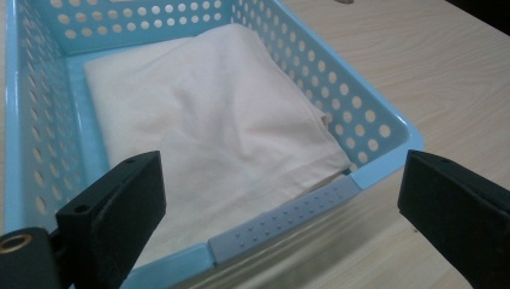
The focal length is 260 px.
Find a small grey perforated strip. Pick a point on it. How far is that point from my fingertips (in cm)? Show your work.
Where the fingertips would meet: pixel (277, 161), depth ≈ 11.4 cm
Small grey perforated strip: pixel (280, 219), depth ≈ 11.7 cm
Ahead = object depth - fingertip depth = 11.7 - 11.4 = 0.3 cm
Right of the fingertips ≈ 0.2 cm
Down from the fingertips ≈ 2.6 cm
Distance = √(ahead² + right² + down²) = √(0.3² + 0.2² + 2.6²) = 2.6 cm
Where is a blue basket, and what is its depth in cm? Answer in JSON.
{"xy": [64, 33], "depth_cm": 26.6}
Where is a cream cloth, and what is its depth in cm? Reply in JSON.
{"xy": [197, 99], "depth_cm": 21.4}
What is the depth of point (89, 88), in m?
0.237
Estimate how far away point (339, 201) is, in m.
0.128
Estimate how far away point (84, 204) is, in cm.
6.0
